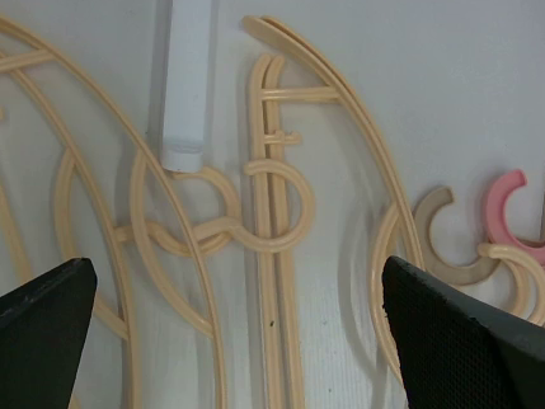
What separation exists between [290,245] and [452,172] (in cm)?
15.4

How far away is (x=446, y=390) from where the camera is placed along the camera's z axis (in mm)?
106

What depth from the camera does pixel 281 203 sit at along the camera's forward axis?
0.353 meters

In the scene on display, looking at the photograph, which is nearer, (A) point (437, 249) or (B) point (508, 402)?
(B) point (508, 402)

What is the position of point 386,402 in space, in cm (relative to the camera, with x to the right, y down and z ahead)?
(8.1, 14.1, 35.9)

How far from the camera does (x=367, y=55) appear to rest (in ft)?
1.330

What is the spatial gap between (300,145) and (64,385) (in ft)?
0.919

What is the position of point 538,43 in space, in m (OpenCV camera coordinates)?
(0.231, -0.141, 0.452)

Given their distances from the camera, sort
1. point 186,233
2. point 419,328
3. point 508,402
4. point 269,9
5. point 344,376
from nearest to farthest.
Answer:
point 508,402 → point 419,328 → point 186,233 → point 344,376 → point 269,9

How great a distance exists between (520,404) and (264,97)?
30.9cm

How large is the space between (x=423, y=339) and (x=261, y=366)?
238 mm

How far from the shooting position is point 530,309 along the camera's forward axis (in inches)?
15.81

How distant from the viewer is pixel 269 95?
366 mm

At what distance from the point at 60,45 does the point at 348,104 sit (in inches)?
8.48

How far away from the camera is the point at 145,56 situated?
0.355 meters

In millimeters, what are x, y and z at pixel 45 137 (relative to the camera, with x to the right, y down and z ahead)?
(-156, -46, 327)

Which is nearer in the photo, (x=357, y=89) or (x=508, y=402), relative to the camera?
(x=508, y=402)

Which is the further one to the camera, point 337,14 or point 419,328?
point 337,14

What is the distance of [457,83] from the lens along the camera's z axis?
423 mm

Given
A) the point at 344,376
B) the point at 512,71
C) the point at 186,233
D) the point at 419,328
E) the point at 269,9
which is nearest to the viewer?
the point at 419,328

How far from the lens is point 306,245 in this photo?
0.363 metres

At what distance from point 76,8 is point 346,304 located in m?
0.290

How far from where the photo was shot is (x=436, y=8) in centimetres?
43.1
